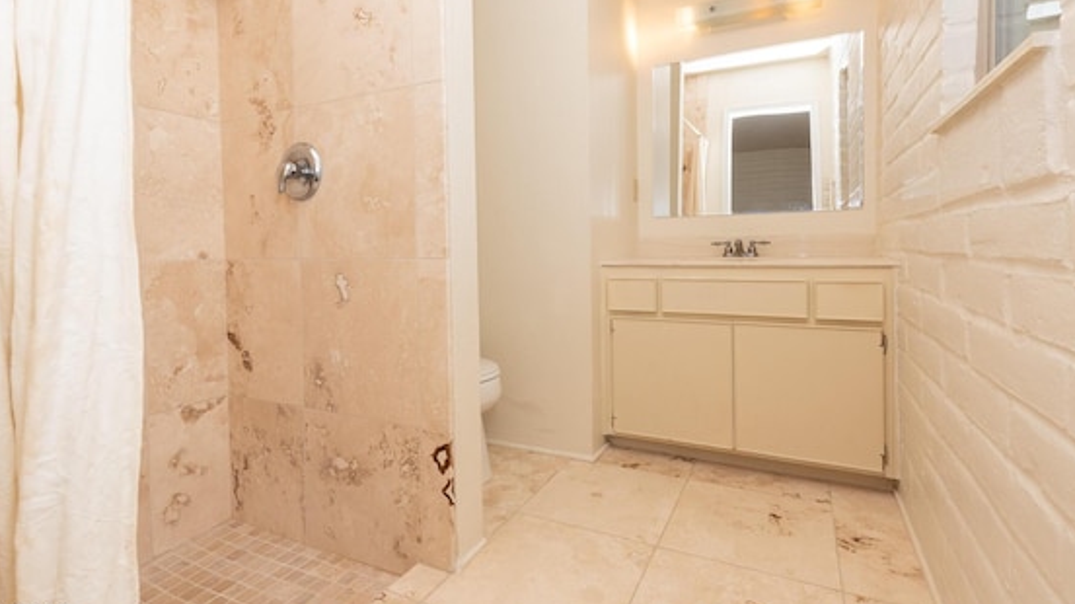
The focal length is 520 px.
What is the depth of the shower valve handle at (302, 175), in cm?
144.9
